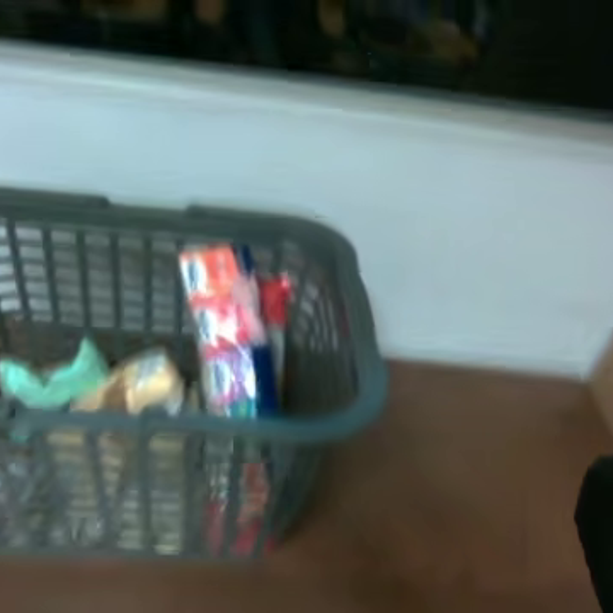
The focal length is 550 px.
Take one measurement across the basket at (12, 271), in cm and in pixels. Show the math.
True size ≈ 35.2 cm
Edge pixels: (68, 552), (97, 199)
Size in the image = √((97 − 68)² + (552 − 199)²) = 354 px
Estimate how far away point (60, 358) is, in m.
0.67
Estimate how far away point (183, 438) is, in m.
0.40
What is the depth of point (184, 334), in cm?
66.9
